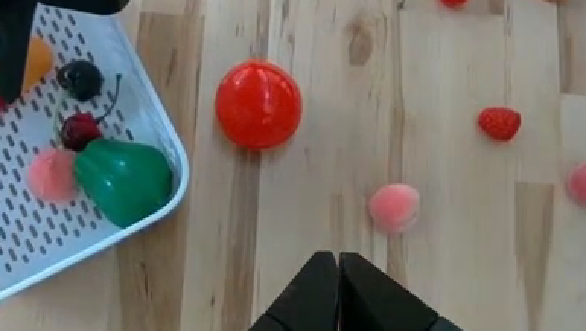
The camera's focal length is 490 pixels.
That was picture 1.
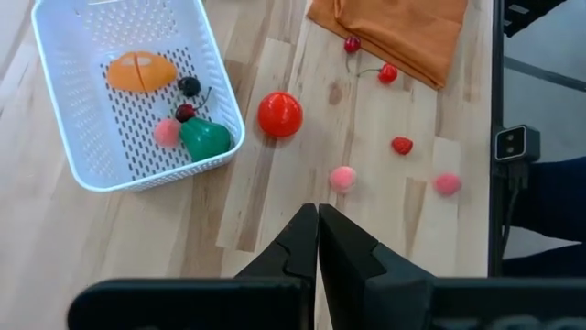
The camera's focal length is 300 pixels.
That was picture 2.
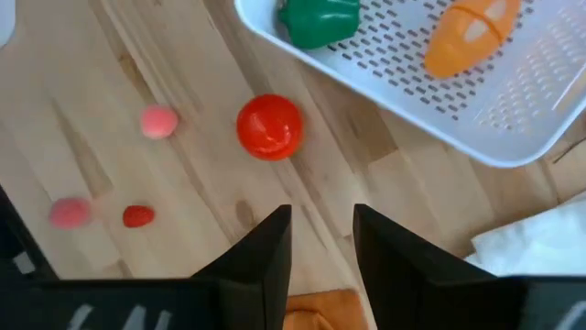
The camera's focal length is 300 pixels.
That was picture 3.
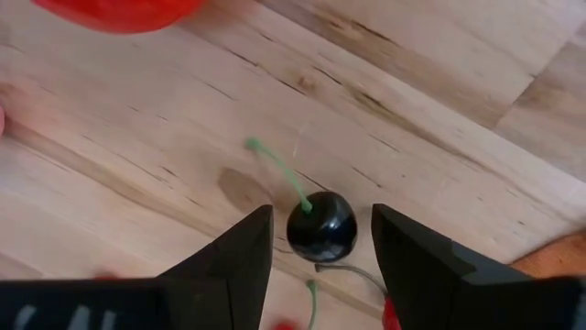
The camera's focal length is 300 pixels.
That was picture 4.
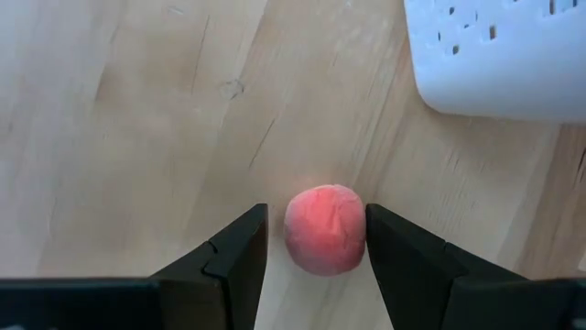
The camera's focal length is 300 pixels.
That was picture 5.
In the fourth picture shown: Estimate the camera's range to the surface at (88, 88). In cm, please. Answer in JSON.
{"value_cm": 11.1}
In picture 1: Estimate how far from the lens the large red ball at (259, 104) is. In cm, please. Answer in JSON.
{"value_cm": 29.9}
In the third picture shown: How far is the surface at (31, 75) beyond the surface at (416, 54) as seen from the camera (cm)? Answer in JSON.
{"value_cm": 7.0}
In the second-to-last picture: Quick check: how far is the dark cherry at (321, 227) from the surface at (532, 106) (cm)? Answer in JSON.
{"value_cm": 7.5}
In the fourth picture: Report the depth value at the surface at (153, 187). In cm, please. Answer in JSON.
{"value_cm": 12.6}
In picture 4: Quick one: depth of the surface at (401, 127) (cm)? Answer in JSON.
{"value_cm": 9.7}
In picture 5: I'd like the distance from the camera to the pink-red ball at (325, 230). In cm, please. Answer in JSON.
{"value_cm": 10.1}
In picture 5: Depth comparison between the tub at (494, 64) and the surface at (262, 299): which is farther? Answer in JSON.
{"value": "surface at (262, 299)"}
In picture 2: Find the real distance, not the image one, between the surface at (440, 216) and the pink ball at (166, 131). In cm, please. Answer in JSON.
{"value_cm": 36.5}
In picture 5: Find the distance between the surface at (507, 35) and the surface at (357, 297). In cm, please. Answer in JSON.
{"value_cm": 10.7}
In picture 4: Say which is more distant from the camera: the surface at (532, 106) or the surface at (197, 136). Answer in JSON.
{"value": "surface at (197, 136)"}
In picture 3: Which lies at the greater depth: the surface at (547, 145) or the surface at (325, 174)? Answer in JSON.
{"value": "surface at (325, 174)"}
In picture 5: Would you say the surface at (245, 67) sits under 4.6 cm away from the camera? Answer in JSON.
{"value": false}
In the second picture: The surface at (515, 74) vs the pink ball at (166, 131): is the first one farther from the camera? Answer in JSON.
{"value": true}
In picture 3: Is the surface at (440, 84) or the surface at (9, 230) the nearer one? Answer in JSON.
{"value": "surface at (440, 84)"}
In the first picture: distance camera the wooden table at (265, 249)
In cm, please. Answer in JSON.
{"value_cm": 32.0}
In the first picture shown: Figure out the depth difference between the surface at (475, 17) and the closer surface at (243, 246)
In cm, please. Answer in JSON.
{"value_cm": 5.4}
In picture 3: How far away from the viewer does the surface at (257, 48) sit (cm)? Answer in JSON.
{"value_cm": 25.6}
